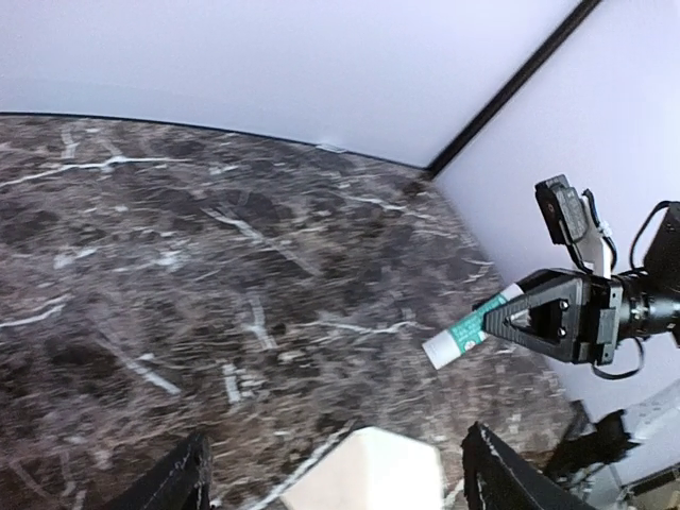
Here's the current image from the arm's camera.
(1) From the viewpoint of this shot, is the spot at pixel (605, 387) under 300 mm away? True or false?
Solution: false
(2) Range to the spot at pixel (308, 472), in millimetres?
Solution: about 300 mm
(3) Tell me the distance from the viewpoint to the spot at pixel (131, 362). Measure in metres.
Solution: about 0.275 m
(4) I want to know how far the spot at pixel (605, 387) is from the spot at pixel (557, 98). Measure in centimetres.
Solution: about 69.9 cm
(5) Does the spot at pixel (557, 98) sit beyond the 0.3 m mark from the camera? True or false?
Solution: true
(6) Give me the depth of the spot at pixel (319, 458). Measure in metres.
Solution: about 0.315 m
